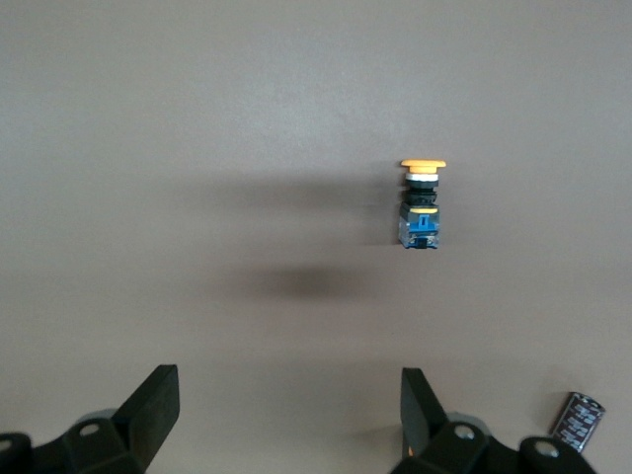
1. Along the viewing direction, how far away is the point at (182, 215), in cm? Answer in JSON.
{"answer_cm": 37.5}
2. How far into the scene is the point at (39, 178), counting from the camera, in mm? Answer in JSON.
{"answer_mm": 367}
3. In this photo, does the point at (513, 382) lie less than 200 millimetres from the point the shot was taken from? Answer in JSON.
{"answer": false}
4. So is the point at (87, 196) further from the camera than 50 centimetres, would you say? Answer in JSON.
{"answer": false}
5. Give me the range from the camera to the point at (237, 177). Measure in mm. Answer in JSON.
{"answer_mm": 366}
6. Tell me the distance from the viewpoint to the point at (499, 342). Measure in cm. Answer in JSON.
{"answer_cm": 40.4}
